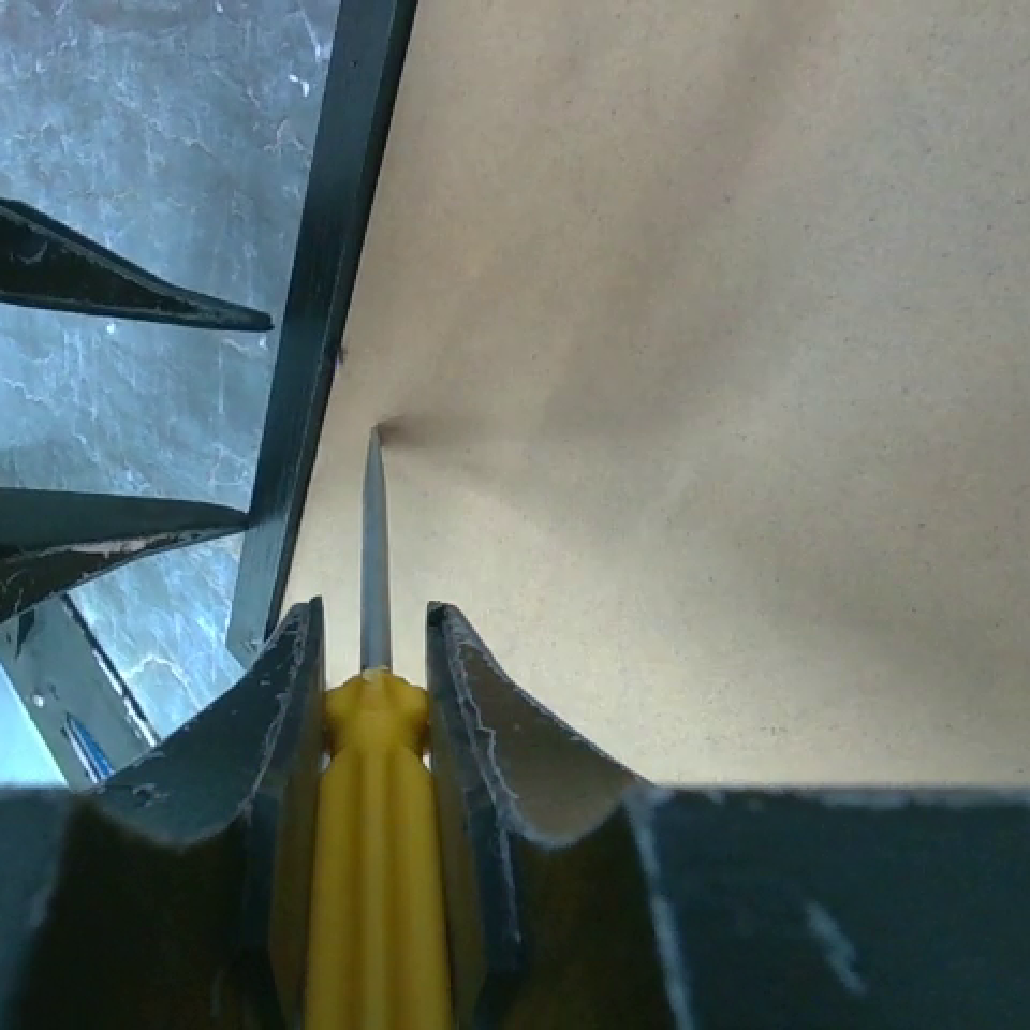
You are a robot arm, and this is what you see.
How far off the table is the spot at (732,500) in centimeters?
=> about 0.0cm
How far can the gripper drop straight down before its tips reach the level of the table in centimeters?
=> about 5.8cm
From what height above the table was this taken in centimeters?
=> about 14.4cm
